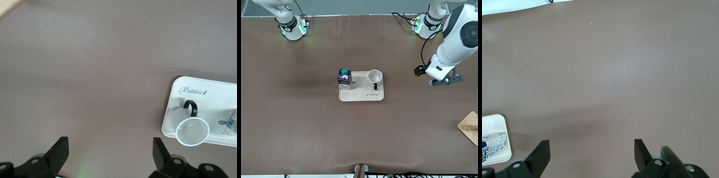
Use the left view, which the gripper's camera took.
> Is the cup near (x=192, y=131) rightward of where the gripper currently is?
Yes.
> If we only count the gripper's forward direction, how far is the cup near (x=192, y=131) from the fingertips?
About 301mm.
